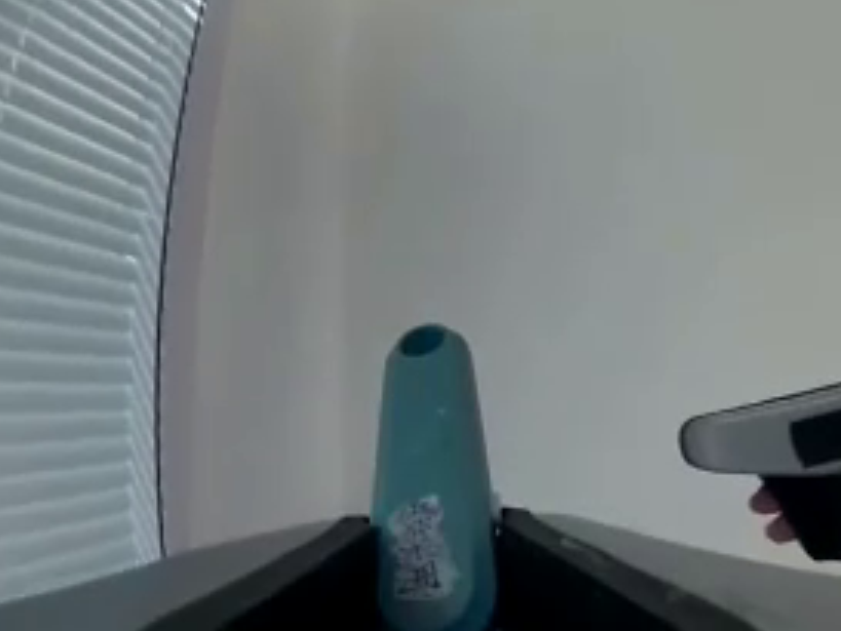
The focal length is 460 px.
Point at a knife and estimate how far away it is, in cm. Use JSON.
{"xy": [429, 497], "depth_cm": 10.4}
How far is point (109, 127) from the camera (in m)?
0.344
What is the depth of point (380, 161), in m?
0.657
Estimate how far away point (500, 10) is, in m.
0.628
